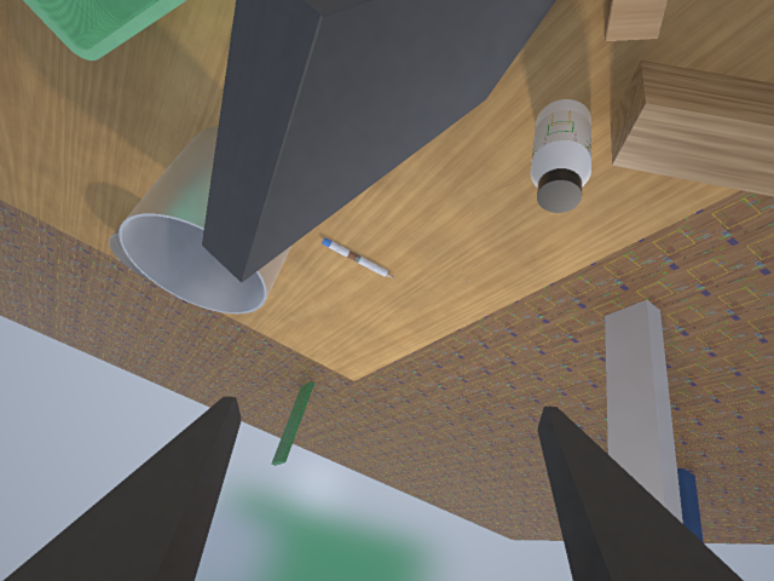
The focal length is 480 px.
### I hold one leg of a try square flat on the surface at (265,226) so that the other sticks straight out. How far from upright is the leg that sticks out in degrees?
67 degrees

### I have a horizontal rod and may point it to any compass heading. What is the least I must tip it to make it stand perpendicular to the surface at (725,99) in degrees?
0 degrees

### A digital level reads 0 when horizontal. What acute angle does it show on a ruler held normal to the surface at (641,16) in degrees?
90 degrees

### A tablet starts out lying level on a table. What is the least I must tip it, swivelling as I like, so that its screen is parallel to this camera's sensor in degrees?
55 degrees

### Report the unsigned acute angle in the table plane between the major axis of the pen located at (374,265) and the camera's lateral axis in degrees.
27 degrees

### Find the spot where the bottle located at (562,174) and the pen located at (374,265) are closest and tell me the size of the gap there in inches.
9.9 inches

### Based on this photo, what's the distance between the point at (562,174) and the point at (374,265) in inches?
11.7 inches

